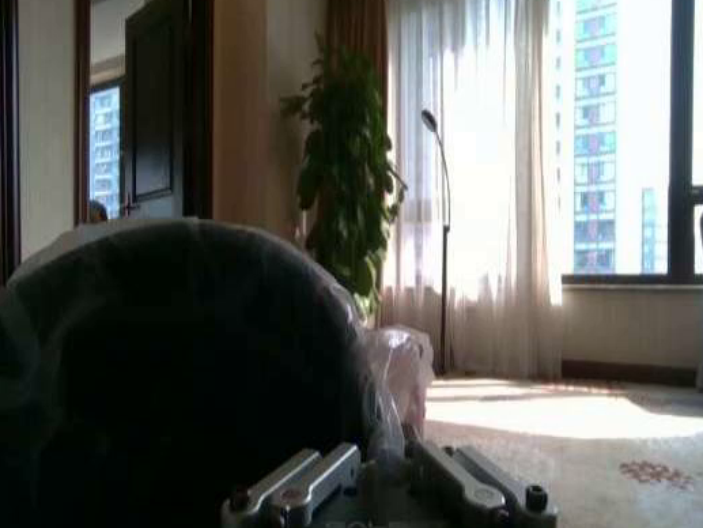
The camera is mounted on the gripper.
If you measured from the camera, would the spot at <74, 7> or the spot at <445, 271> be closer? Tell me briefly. That's the spot at <74, 7>.
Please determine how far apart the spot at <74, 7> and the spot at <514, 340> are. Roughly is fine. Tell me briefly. I get 2.9 meters.
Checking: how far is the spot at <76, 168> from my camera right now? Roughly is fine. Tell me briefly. Roughly 2.0 meters from the viewpoint.
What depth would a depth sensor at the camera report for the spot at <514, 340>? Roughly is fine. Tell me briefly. It's 3.0 meters away.
